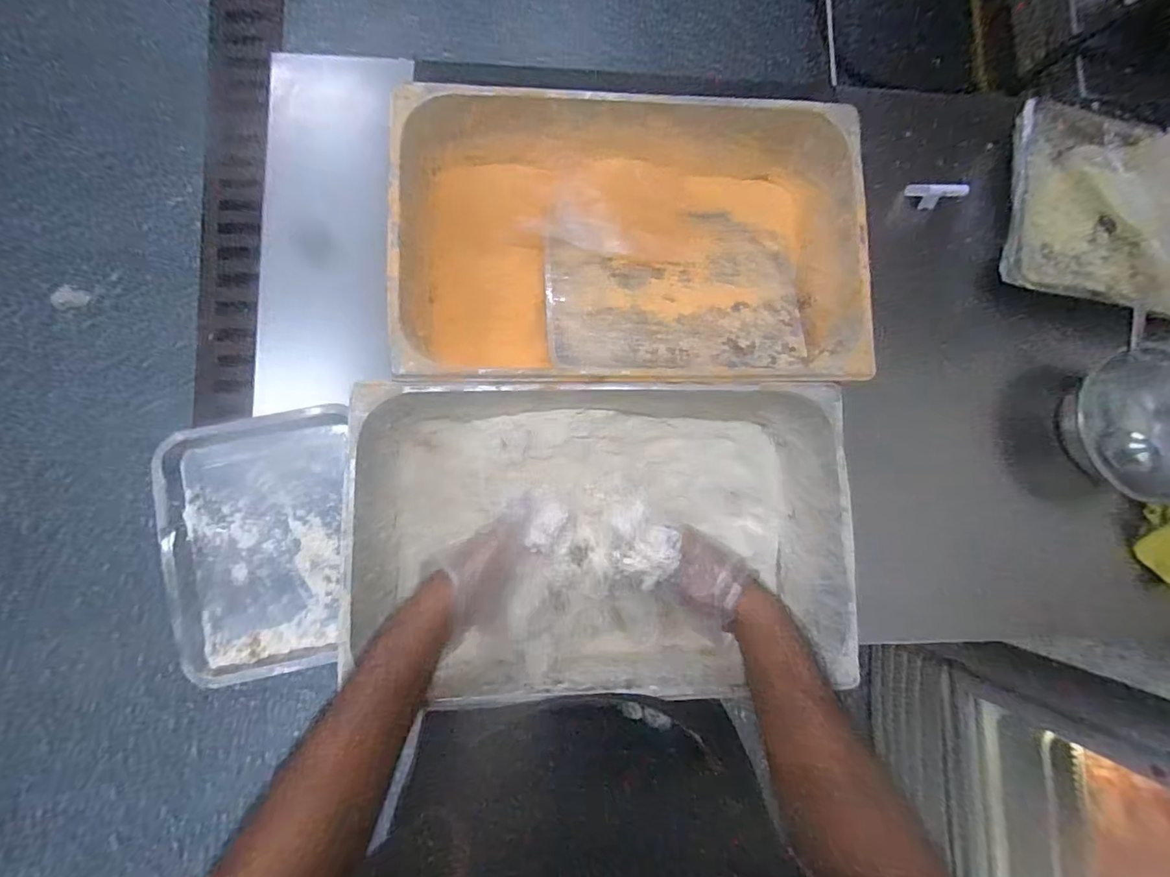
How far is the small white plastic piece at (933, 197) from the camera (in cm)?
73.9
